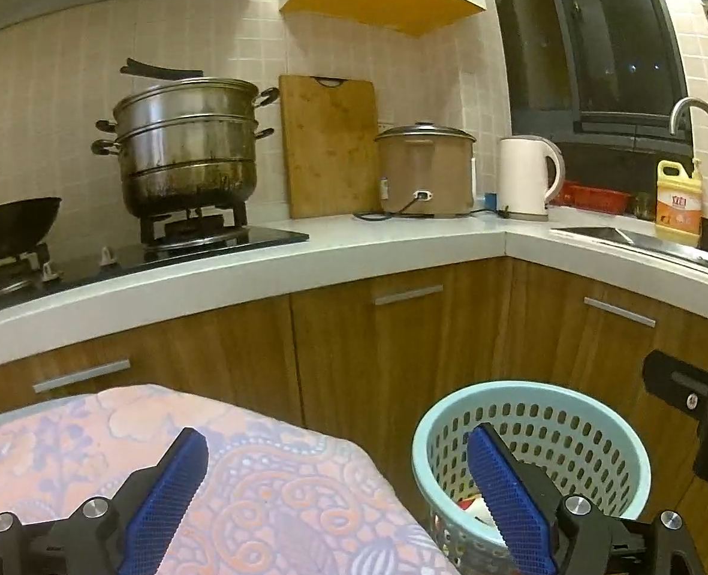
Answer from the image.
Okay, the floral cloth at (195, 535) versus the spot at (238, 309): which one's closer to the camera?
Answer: The floral cloth at (195, 535), I think.
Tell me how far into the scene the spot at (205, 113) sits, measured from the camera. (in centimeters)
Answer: The depth is 55.2 centimeters.
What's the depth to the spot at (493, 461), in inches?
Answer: Maybe 3.5 inches.
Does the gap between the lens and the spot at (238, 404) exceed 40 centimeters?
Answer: yes
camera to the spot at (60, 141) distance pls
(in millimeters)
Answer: It's 670 millimeters away.
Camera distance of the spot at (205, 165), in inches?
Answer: Roughly 22.9 inches from the viewpoint.
